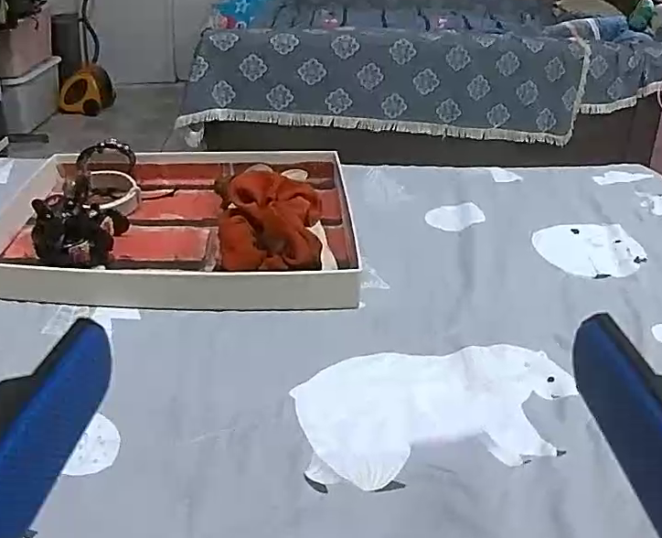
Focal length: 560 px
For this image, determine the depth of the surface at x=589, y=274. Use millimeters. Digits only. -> 455
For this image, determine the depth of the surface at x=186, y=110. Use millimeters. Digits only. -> 1647
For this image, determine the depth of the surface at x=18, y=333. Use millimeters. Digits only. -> 385
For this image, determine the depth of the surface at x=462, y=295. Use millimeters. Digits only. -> 441
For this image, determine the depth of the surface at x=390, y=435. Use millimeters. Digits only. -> 326
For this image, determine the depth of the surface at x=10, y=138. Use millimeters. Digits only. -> 2665
